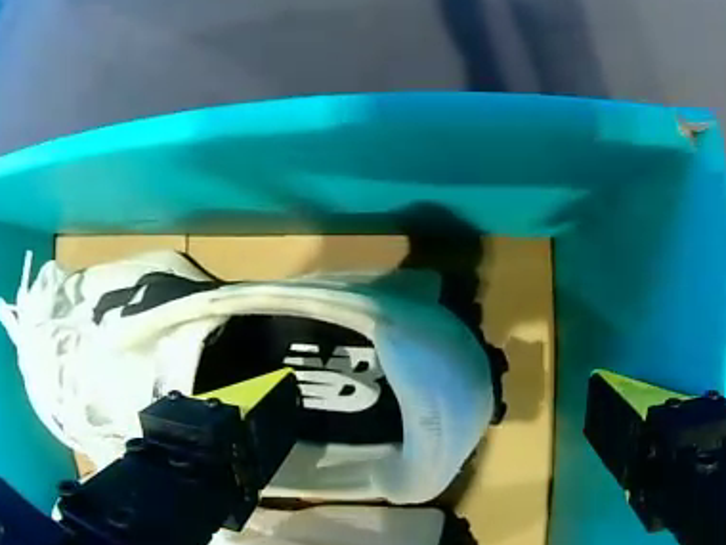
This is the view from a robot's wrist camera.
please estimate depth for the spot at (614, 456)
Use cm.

The spot at (614, 456) sits about 7.8 centimetres away.

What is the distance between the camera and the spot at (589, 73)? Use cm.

It's 20.3 centimetres away.

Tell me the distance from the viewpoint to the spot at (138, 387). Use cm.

Looks like 12.8 centimetres.

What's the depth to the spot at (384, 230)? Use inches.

Roughly 7.9 inches.

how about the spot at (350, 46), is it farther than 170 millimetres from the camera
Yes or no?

Yes

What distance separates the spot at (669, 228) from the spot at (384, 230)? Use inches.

Estimated: 5.3 inches.

